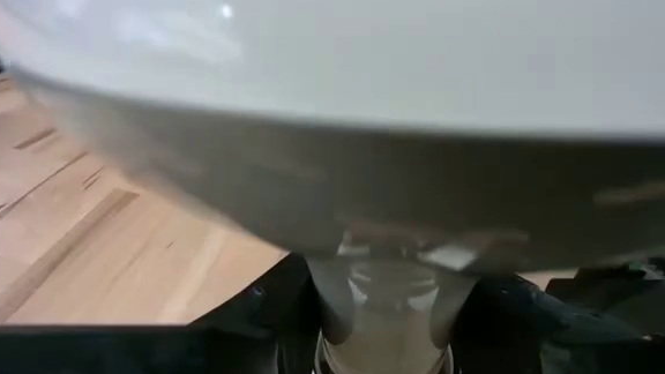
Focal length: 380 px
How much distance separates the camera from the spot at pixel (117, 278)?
Approximately 8.1 inches
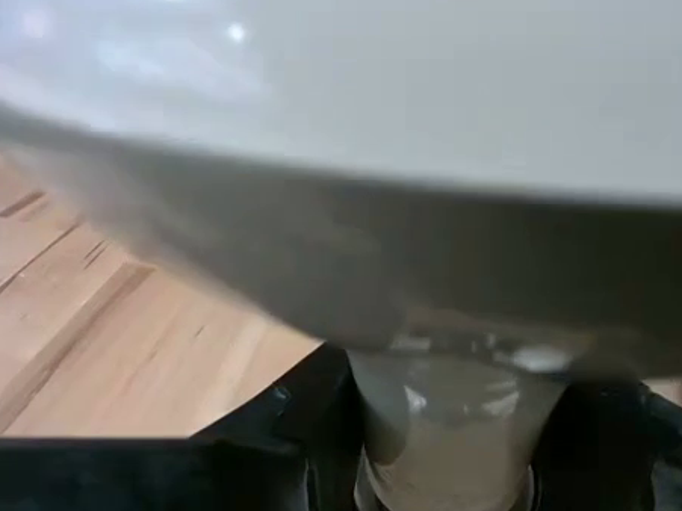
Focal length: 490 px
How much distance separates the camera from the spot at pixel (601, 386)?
Approximately 2.7 inches
